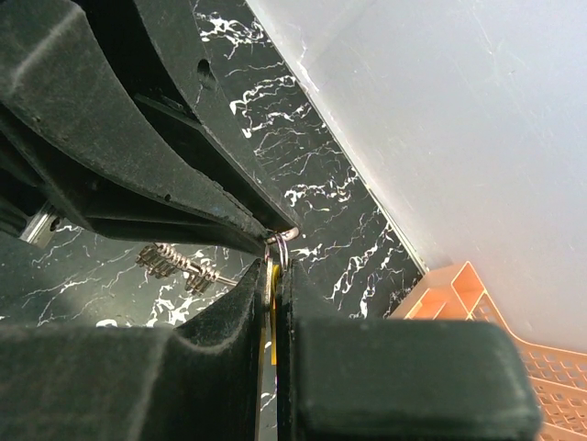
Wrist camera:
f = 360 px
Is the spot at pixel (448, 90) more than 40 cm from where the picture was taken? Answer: Yes.
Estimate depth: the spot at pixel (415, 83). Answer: 58.9 cm.
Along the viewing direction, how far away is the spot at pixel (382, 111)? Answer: 64.4 cm.
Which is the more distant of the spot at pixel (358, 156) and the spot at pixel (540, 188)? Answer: The spot at pixel (358, 156).
